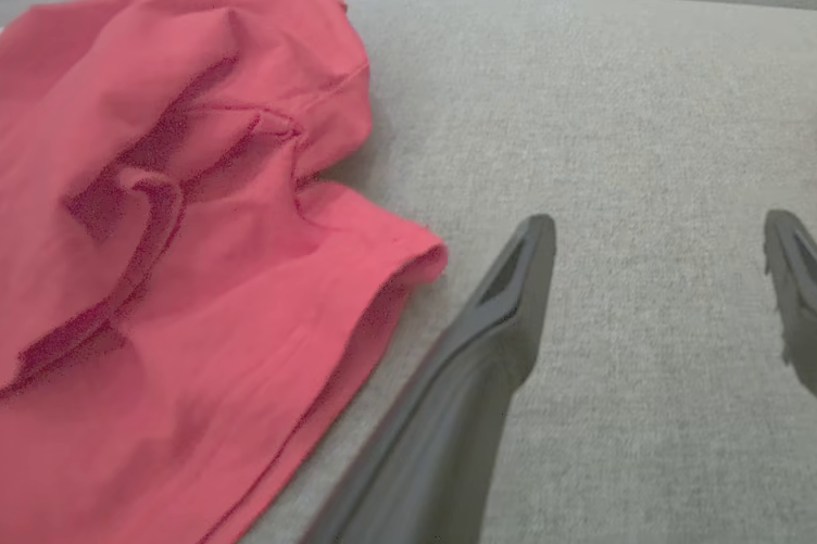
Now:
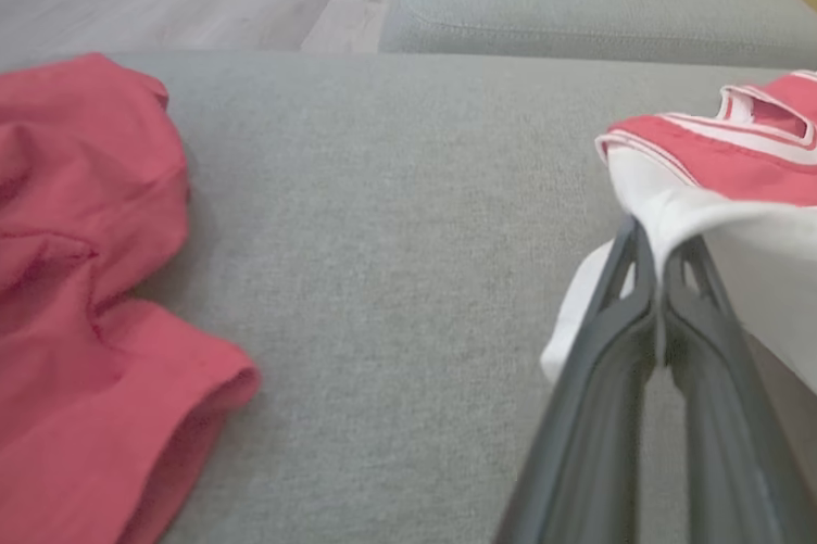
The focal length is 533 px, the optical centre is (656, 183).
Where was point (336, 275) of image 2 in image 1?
[502, 177]
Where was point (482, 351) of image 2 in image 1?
[645, 259]
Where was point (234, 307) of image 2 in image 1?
[412, 198]
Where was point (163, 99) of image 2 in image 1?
[344, 7]
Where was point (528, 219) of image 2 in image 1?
[680, 142]
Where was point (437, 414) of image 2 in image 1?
[605, 312]
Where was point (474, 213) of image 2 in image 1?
[626, 132]
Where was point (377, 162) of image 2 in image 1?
[531, 80]
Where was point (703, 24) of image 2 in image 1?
out of view
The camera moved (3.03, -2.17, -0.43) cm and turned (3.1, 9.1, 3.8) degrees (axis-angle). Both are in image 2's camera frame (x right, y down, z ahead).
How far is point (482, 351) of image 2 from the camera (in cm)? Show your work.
Match in image 1: (645, 259)
Lens distortion: small
With the camera's turn undone = (645, 259) rotated by (-3.1, -9.1, -3.8) degrees = (565, 294)
Parallax in x = 565 - 482 = 83 px
Pixels from centre = 565 - 656 = -91 px
Depth = (focal length * move right - pixels from centre * move ahead) / parallax = (533 * 3.03 - (-91) * (-0.43)) / 83 = (1614.99 - 39.13) / 83 = 1575.86 / 83 = 19.0 cm
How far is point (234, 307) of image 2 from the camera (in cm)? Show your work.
Match in image 1: (412, 198)
Lens distortion: too large to triangulate
Estimated depth: about 18.5 cm
